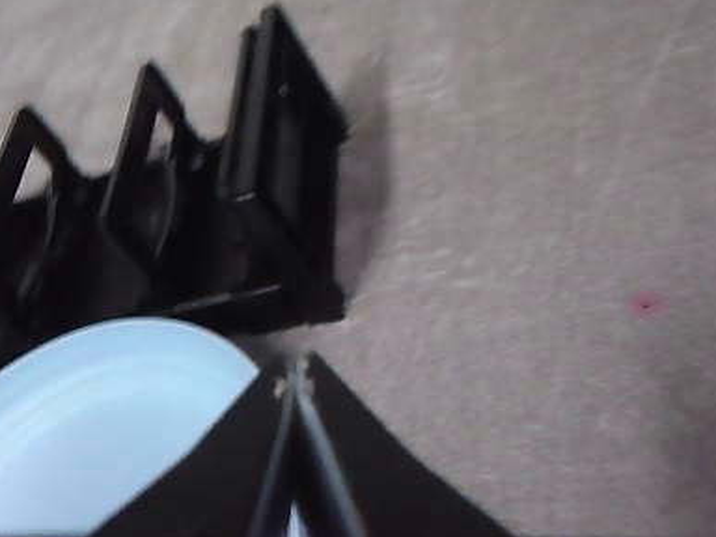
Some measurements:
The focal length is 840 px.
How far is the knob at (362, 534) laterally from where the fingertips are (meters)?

I can't tell, because I don't see any knob.

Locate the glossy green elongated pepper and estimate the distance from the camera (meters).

I can't find the glossy green elongated pepper in this picture.

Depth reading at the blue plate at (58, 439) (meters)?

0.355 meters

